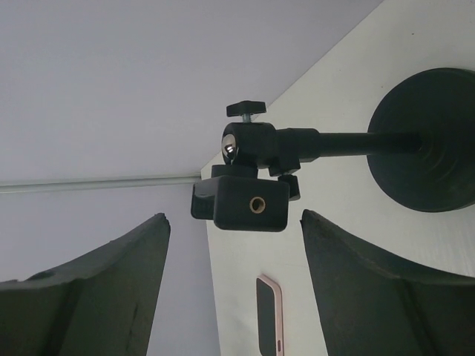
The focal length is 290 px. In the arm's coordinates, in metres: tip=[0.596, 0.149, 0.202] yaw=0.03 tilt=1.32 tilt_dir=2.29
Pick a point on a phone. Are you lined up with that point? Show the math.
Phone: at (269, 293)
Where the gripper would land if lowered straight down: (455, 202)
Error right in the image ≈ -0.293 m
Error up in the image ≈ -0.182 m
Image right, in the arm's axes = (cos(yaw), sin(yaw)) = (cos(0.03), sin(0.03)) = (1.000, 0.030)
Image up, in the arm's axes = (-sin(yaw), cos(yaw)) = (-0.030, 1.000)
Move = error right × image right + error up × image up = -0.293 × (1.000, 0.030) + (-0.182) × (-0.030, 1.000) = (-0.288, -0.191) m
Target = tip + move = (0.596, 0.149) + (-0.288, -0.191) = (0.308, -0.042) m
Distance to move = √((-0.288)² + (-0.191)²) = 0.346 m
Lined up (within 0.02 m)? 0.346 ≥ 0.02, so no
